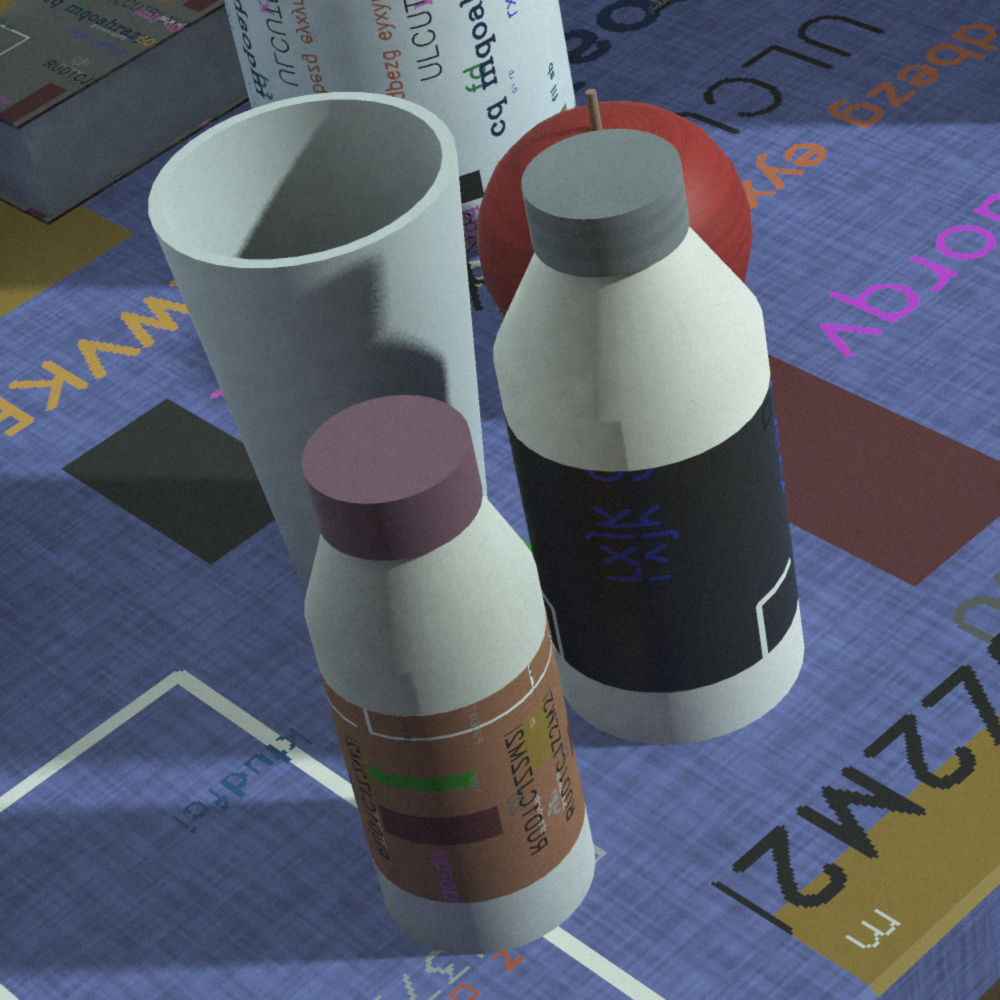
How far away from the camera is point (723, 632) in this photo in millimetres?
546

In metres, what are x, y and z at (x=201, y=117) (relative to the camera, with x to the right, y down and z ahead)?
(-0.086, -0.110, 0.785)

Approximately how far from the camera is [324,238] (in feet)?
1.984

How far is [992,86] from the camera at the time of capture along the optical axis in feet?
2.412

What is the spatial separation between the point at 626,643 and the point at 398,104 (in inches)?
4.99

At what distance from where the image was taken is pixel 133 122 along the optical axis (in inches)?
30.25

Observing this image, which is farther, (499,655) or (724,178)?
(724,178)

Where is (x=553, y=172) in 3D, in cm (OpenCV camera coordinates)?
(1.0, -6.1, 50.8)

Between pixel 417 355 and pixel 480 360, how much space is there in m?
0.113

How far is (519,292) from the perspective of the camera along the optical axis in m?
0.523

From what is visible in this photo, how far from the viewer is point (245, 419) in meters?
0.580

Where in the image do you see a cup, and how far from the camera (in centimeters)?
[329, 302], 54.6 centimeters

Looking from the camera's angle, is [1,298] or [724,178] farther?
[1,298]

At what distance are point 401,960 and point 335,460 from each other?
0.365 ft

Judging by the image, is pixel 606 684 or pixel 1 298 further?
pixel 1 298

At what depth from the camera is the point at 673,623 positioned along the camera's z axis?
21.31 inches

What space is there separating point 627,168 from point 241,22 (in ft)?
0.674

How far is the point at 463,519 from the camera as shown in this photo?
0.474 meters
